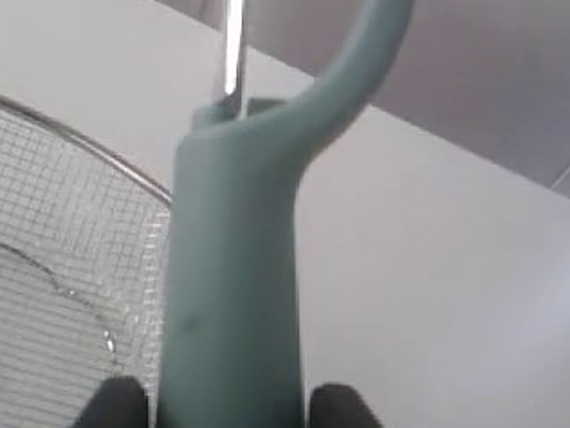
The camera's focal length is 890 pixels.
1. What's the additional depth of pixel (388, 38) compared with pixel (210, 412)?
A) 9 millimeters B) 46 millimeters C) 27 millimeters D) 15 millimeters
C
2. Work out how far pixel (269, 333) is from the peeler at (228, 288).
7 millimeters
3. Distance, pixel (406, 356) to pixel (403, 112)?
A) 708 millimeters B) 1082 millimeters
A
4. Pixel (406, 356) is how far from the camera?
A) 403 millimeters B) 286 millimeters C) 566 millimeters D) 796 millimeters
C
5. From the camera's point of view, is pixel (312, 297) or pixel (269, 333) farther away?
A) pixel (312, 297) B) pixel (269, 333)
A
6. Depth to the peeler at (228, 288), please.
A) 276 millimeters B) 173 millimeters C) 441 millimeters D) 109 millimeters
D
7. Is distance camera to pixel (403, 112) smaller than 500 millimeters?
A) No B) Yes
A
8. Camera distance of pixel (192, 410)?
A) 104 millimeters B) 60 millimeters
A
